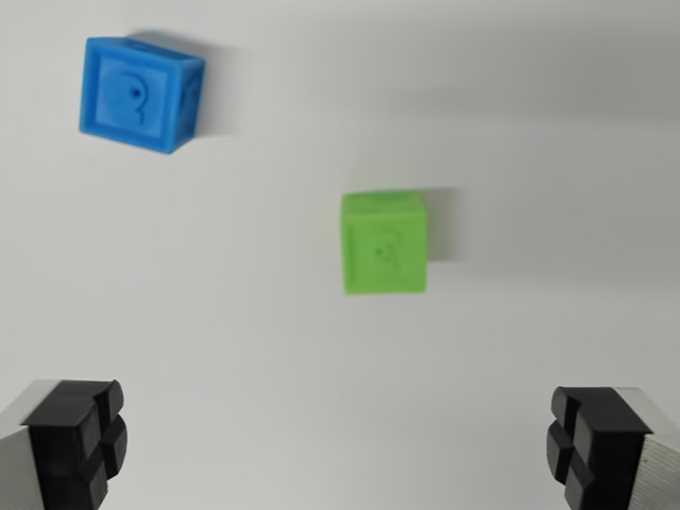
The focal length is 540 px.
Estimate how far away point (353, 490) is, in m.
0.470
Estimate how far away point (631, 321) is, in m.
0.406
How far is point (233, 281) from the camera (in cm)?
40.2
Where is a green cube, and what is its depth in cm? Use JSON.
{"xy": [384, 242], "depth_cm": 33.6}
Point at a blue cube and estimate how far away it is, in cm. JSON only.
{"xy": [140, 95], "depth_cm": 30.9}
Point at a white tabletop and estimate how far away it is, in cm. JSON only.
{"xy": [266, 351], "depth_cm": 42.3}
